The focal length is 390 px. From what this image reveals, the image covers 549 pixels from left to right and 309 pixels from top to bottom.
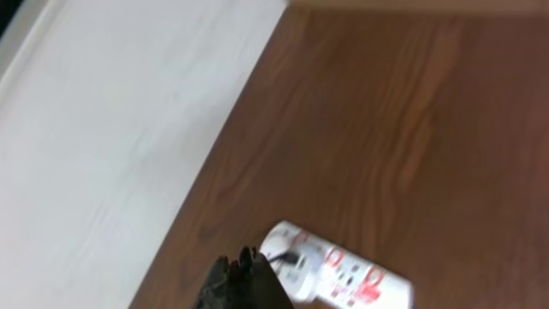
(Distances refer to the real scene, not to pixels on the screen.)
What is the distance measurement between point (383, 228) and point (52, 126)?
1.517 ft

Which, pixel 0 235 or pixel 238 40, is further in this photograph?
pixel 238 40

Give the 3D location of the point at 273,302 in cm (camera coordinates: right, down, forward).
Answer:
(0.0, 2.6, 7.0)

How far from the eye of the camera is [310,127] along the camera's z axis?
64.8 centimetres

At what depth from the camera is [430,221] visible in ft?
1.665

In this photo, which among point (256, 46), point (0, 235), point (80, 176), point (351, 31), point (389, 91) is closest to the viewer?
point (0, 235)

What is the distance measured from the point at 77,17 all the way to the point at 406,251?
51.8 centimetres

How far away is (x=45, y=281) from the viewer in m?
0.551

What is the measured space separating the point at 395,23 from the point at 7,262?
0.679 m

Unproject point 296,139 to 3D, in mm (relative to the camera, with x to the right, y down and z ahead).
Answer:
(34, -25, 654)

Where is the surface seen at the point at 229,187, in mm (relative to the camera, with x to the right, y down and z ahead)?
(-79, 58, 681)

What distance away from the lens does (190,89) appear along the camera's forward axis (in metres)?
0.662

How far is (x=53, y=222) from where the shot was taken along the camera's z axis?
538 millimetres

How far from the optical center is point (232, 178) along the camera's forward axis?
2.251 feet

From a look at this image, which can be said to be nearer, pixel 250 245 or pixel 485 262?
pixel 485 262

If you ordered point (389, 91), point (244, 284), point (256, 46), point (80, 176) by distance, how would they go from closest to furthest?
point (244, 284)
point (80, 176)
point (389, 91)
point (256, 46)

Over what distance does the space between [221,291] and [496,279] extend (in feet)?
1.525

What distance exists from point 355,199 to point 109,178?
37.1 centimetres

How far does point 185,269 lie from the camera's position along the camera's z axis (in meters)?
0.660

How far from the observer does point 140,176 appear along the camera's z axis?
0.631 metres

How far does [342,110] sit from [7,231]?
0.516m

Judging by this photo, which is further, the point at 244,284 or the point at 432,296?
the point at 432,296

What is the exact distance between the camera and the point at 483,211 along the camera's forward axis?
1.586 feet
